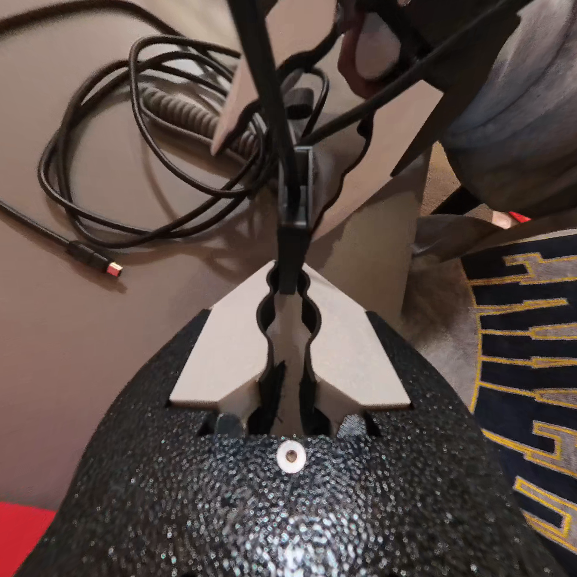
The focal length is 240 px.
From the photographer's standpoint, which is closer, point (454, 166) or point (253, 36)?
point (253, 36)

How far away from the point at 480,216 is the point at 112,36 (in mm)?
1467

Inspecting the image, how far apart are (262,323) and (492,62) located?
0.15m

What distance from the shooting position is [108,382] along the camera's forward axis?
14.5cm

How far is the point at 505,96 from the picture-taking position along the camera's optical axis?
0.584 feet

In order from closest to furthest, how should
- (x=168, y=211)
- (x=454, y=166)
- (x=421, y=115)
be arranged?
(x=421, y=115), (x=168, y=211), (x=454, y=166)

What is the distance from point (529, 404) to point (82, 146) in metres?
0.35

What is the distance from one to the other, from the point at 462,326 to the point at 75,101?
0.35 m

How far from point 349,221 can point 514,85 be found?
0.468 feet

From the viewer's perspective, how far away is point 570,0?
0.14 meters

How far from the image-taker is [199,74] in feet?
0.65

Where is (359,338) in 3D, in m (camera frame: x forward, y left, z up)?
(0.083, -0.024, -0.017)

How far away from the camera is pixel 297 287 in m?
0.14

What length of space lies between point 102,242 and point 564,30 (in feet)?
1.04

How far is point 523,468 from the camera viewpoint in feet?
0.52

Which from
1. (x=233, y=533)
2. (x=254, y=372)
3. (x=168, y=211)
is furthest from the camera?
(x=168, y=211)

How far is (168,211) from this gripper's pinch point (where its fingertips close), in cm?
9.6

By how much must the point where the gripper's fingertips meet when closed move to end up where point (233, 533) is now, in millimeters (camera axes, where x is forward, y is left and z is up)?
(-112, 9, -56)

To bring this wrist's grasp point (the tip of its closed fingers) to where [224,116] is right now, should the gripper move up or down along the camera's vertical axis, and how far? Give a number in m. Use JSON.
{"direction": "up", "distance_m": 0.085}

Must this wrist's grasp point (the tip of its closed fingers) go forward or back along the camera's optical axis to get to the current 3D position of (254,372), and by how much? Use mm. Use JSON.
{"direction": "back", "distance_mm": 81}

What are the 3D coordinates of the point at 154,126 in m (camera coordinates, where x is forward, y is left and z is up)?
(0.179, 0.099, 0.119)

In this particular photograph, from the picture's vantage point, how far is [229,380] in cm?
6.9

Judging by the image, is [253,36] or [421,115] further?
[421,115]

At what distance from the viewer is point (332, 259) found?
0.651ft

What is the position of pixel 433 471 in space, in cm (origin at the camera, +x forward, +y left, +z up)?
(4.8, -2.9, -3.6)

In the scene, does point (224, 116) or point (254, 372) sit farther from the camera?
point (224, 116)

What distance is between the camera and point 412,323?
0.851ft
